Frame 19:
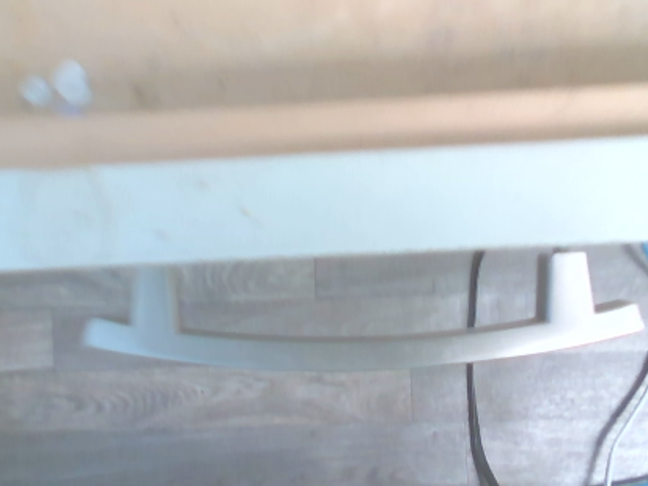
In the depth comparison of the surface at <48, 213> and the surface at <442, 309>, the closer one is the surface at <48, 213>.
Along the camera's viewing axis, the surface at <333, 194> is 18 cm out.
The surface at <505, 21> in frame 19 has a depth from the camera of 29 cm.
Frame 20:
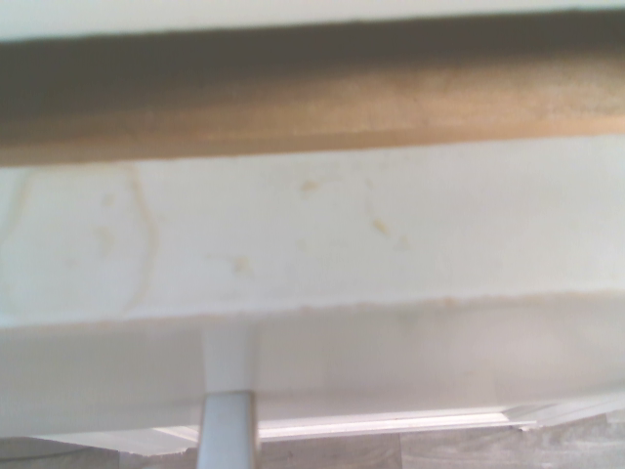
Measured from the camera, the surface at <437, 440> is 86 cm away.
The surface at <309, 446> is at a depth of 86 cm.
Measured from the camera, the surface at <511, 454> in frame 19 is 99 cm away.
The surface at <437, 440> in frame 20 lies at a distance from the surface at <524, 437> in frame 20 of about 13 cm.
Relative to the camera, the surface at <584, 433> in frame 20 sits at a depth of 87 cm.
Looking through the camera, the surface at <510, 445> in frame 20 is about 86 cm away.
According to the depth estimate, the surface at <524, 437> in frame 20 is 87 cm from the camera.
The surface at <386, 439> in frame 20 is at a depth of 86 cm.
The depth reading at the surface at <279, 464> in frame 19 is 98 cm.
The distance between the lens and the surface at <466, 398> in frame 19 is 99 cm.
